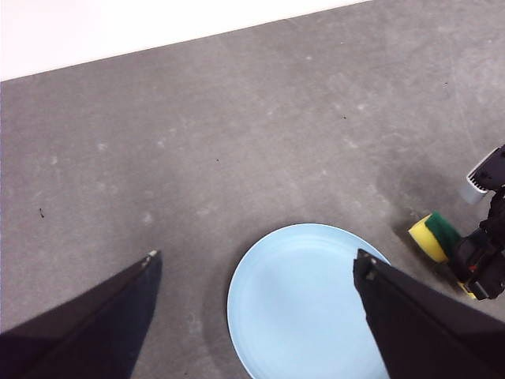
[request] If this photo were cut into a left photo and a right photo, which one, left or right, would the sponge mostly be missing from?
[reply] Left.
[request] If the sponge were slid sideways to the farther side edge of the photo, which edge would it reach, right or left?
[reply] Left.
